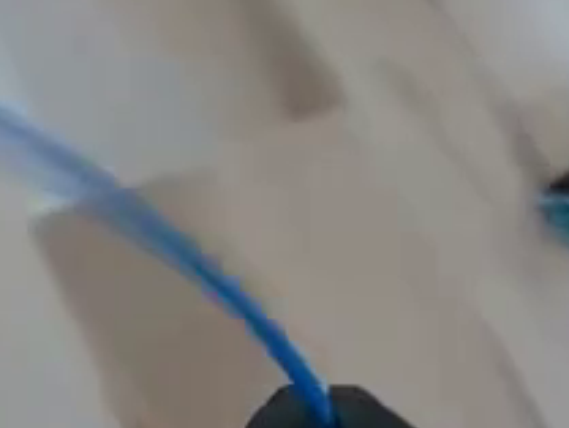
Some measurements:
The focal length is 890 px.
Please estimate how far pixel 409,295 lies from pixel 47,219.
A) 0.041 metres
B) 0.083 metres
B) 0.083 metres

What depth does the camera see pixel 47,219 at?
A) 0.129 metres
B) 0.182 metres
B) 0.182 metres

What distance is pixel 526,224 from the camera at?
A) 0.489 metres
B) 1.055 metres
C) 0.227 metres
C) 0.227 metres

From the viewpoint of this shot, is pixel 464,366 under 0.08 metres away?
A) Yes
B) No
B) No

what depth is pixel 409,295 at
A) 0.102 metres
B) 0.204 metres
B) 0.204 metres

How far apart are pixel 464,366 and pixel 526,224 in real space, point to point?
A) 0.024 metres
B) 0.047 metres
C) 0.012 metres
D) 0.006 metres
B) 0.047 metres

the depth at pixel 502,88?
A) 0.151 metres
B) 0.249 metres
B) 0.249 metres

